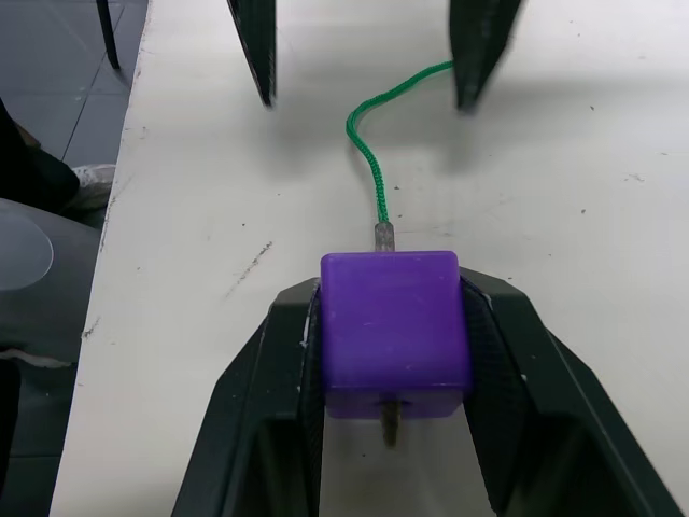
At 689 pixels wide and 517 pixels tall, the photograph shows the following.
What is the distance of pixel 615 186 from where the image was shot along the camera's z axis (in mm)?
134

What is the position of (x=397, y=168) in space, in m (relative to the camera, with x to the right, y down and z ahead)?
(0.017, -0.028, 0.134)

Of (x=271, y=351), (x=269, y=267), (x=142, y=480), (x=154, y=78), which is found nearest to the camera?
(x=271, y=351)

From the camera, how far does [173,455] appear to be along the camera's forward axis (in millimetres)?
92

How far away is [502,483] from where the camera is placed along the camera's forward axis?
0.218ft

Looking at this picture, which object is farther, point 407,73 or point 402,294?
point 407,73

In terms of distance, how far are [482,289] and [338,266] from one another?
0.028m

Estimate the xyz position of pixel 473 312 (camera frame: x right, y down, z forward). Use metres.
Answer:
(0.024, 0.011, 0.079)

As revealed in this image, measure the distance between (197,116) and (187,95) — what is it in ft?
0.039

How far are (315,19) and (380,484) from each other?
16.7cm

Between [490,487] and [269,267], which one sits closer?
[490,487]

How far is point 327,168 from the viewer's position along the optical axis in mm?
134

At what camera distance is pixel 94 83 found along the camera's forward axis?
101.0 centimetres

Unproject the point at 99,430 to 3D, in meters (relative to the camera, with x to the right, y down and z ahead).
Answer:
(-0.055, 0.039, 0.094)

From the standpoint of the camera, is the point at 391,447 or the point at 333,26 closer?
the point at 391,447

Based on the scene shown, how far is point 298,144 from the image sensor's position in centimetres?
13.9

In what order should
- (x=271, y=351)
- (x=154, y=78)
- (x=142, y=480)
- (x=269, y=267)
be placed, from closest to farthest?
(x=271, y=351)
(x=142, y=480)
(x=269, y=267)
(x=154, y=78)

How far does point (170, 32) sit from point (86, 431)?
148mm

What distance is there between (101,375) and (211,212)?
5.2 centimetres

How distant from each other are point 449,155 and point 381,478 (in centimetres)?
9.7

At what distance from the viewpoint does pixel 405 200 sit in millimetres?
128

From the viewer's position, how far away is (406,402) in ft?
0.269

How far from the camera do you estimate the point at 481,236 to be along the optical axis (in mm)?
123
